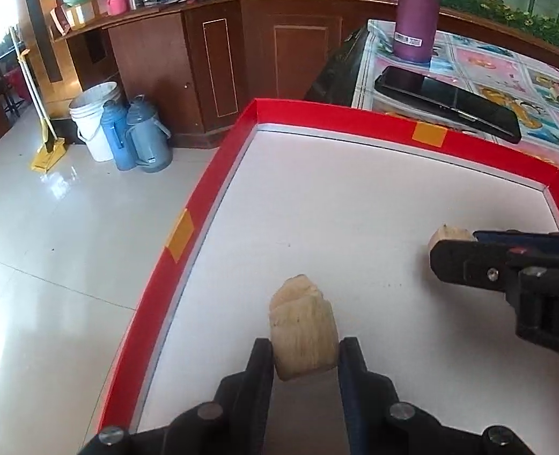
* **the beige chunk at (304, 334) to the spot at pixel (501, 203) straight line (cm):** 19.1
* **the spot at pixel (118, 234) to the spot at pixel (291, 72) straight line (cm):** 100.6
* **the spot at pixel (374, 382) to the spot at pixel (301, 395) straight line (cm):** 5.2
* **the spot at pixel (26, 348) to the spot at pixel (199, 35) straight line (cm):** 141.4
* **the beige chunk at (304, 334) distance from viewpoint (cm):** 10.6
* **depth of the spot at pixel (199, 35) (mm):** 1187
